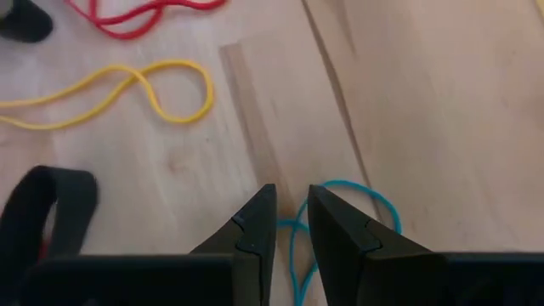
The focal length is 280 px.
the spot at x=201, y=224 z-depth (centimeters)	12
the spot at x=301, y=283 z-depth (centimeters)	11
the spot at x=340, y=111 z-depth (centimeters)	12
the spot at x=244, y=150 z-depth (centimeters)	12
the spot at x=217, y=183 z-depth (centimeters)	12
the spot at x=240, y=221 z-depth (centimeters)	7
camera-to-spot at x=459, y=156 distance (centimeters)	11
